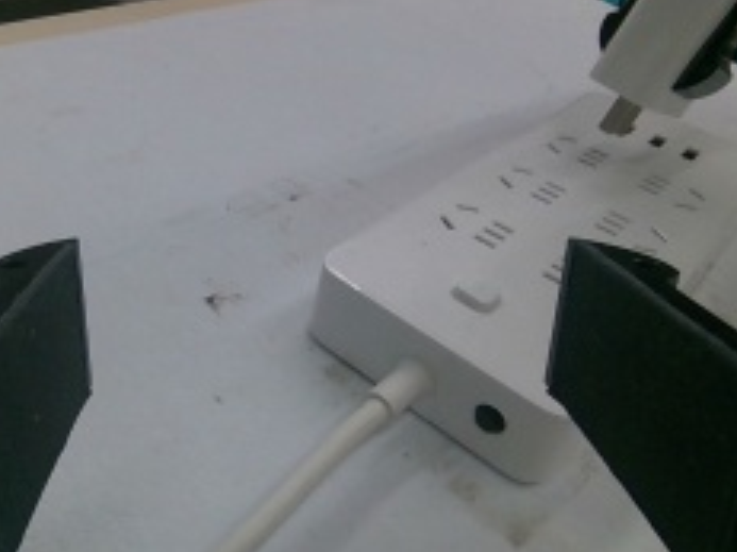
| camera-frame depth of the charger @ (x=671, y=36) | 0.266m. |
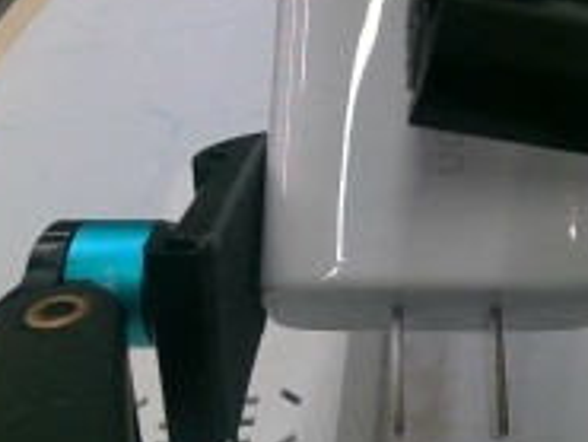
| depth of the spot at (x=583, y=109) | 0.085m. |
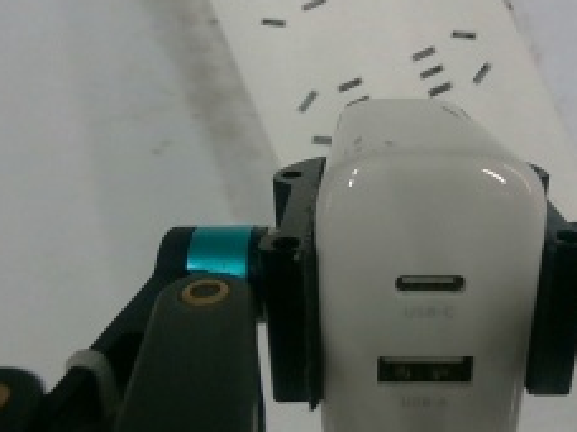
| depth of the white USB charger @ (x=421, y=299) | 0.081m. |
